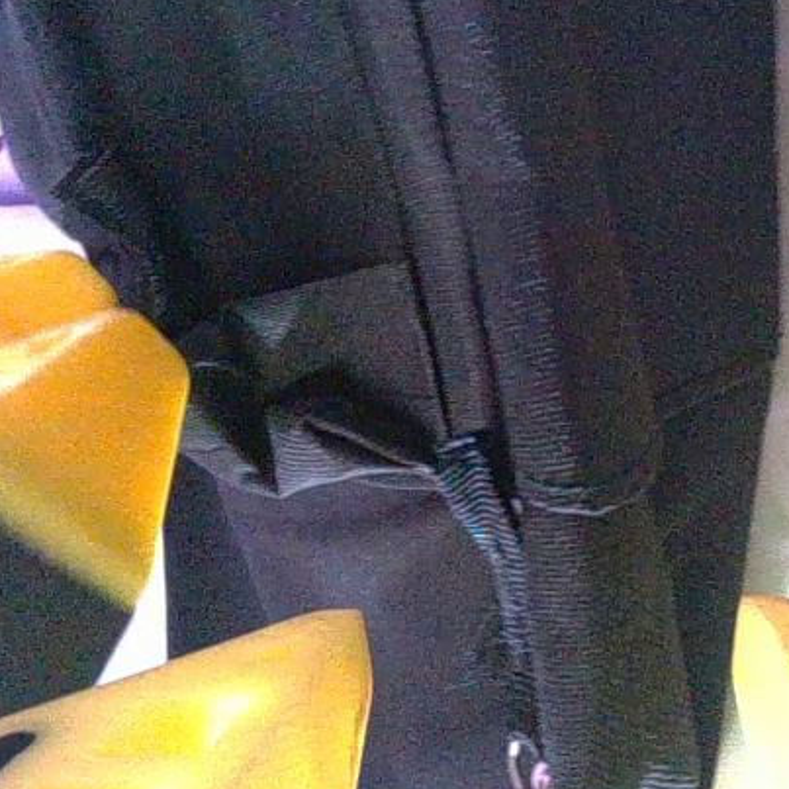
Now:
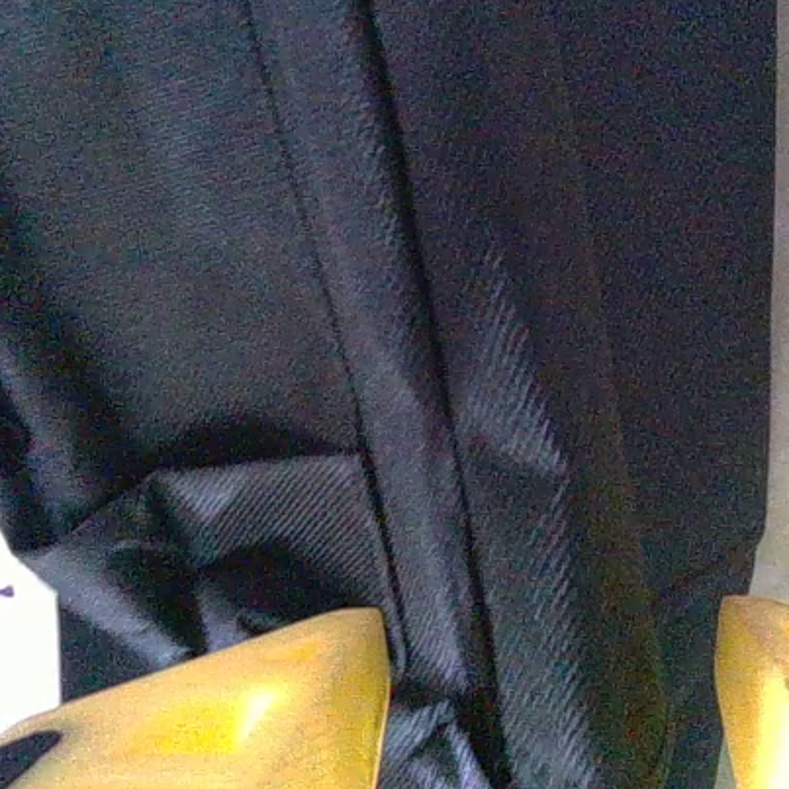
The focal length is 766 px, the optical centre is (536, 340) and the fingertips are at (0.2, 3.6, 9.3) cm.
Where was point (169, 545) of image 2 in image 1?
[240, 367]
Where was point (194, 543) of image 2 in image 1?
[258, 363]
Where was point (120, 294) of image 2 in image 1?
[192, 142]
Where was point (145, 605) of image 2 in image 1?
[219, 422]
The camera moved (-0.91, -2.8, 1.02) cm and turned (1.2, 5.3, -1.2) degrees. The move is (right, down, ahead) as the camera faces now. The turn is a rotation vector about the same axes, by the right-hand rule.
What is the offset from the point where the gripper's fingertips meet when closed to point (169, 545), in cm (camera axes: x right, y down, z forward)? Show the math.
In image 1: (240, 367)
Lens distortion: small
With the camera's turn undone = (240, 367) rotated by (-1.2, -5.3, 1.2) degrees = (154, 377)
Disparity in y = 377 - 545 = -168 px
Pixels from centre = 377 - 340 = 37 px
Depth = (focal length · move down - pixels from centre · move ahead) / disparity = (766 · (-2.8) - 37 · 1.02) / (-168) = (-2144.8 - 37.74) / (-168) = -2182.54 / (-168) = 13.0 cm
Right of the camera = (x - centre x) · depth / focal length = (169 - 536) · 13.0 / 766 = -6.2 cm
Down from the camera = (y - centre y) · depth / focal length = (545 - 340) · 13.0 / 766 = 3.5 cm
Offset = (right, down, depth) - fingertips = (-6.2, 3.5, 13.0) - (0.2, 3.6, 9.3) = (-6.4, -0.1, 3.7) cm
Is that point where the fingertips would close? no
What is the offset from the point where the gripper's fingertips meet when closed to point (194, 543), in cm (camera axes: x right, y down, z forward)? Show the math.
In image 1: (258, 363)
Lens distortion: small
With the camera's turn undone = (258, 363) rotated by (-1.2, -5.3, 1.2) degrees = (174, 373)
Disparity in y = 373 - 543 = -170 px
Pixels from centre = 373 - 340 = 33 px
Depth = (focal length · move down - pixels from centre · move ahead) / disparity = (766 · (-2.8) - 33 · 1.02) / (-170) = (-2144.8 - 33.66) / (-170) = -2178.46 / (-170) = 12.8 cm
Right of the camera = (x - centre x) · depth / focal length = (194 - 536) · 12.8 / 766 = -5.7 cm
Down from the camera = (y - centre y) · depth / focal length = (543 - 340) · 12.8 / 766 = 3.4 cm
Offset = (right, down, depth) - fingertips = (-5.7, 3.4, 12.8) - (0.2, 3.6, 9.3) = (-5.9, -0.2, 3.5) cm
Is that point where the fingertips would close? no
